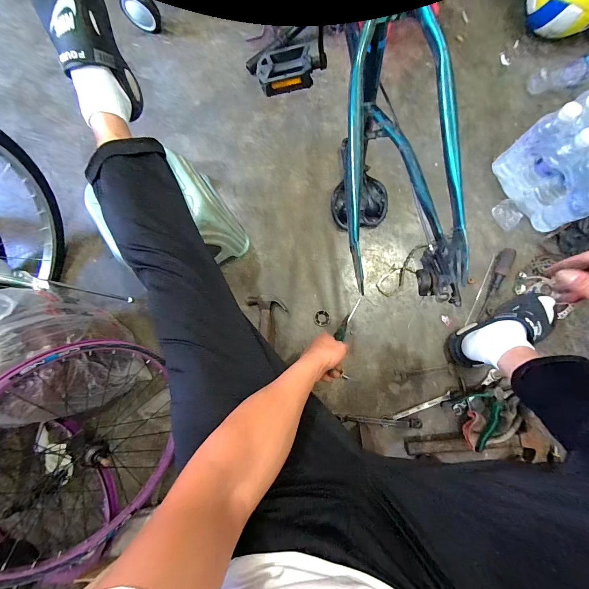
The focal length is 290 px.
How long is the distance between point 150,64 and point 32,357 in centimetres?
90.9

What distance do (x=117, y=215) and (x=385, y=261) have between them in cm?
62.6

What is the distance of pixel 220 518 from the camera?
0.263 meters

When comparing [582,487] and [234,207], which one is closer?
[582,487]

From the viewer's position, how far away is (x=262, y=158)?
85.7 cm

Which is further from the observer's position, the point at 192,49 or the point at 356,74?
the point at 192,49

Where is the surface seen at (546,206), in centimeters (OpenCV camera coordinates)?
(62.7, -21.9, 72.5)

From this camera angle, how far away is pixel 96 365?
578mm

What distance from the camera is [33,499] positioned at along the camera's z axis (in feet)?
2.267

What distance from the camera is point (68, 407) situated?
55.2cm

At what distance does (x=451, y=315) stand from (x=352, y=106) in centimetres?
61.1

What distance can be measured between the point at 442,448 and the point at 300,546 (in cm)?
55.1

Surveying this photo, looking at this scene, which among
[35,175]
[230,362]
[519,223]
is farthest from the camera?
[519,223]

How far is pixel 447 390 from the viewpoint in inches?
28.72

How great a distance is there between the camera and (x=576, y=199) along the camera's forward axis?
656mm

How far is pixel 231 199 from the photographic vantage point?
0.813m

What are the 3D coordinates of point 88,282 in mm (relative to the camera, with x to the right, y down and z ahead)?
(-576, -33, 817)

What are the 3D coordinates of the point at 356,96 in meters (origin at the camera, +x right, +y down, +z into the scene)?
(0.072, -0.229, 0.338)

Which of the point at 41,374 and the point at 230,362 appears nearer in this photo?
the point at 230,362

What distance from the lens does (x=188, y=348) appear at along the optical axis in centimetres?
43.8

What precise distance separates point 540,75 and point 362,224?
0.611 m

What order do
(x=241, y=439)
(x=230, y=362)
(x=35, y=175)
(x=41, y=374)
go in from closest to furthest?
(x=241, y=439), (x=230, y=362), (x=41, y=374), (x=35, y=175)

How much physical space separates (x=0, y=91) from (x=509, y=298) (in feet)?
5.365
